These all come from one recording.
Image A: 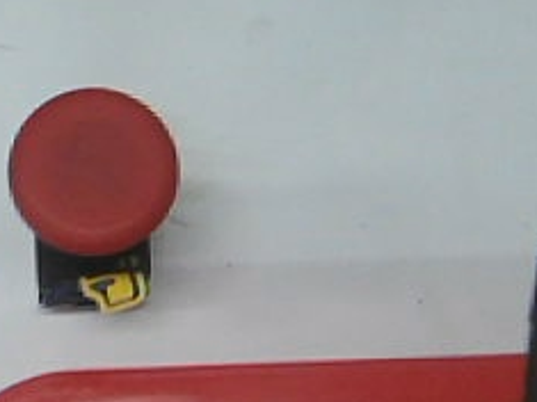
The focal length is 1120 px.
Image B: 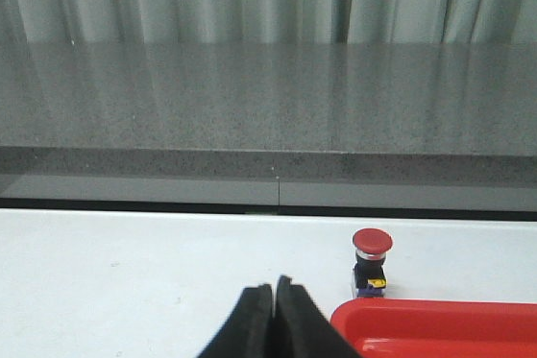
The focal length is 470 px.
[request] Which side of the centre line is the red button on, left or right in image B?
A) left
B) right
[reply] B
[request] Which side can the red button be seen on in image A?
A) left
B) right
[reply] A
